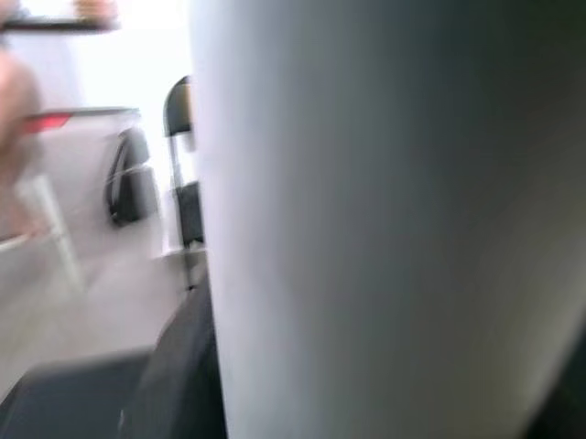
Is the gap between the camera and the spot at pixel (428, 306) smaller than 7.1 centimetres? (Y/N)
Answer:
Y
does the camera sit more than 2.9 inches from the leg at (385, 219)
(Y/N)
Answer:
N
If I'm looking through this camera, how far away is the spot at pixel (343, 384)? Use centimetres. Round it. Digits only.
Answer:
6
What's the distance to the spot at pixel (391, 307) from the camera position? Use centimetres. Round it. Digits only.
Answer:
5
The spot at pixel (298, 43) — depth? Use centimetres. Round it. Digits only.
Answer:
5
